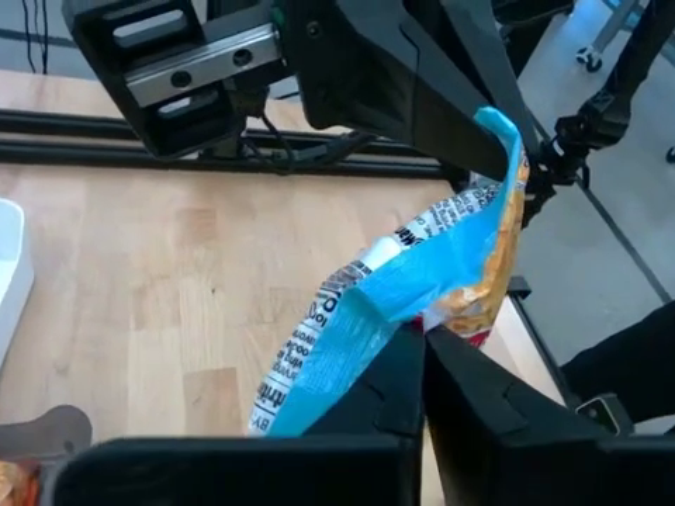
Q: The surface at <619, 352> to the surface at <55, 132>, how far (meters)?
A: The vector from the surface at <619, 352> to the surface at <55, 132> has a length of 1.164m.
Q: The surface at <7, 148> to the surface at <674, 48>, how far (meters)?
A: The vector from the surface at <7, 148> to the surface at <674, 48> has a length of 4.413m.
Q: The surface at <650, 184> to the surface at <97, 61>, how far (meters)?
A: The vector from the surface at <650, 184> to the surface at <97, 61> has a length of 3.426m.
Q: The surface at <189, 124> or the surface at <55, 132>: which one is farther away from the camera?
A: Of the surface at <189, 124> and the surface at <55, 132>, the one sitting further away is the surface at <55, 132>.
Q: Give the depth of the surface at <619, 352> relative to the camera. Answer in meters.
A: From the lens, the surface at <619, 352> is about 1.017m away.
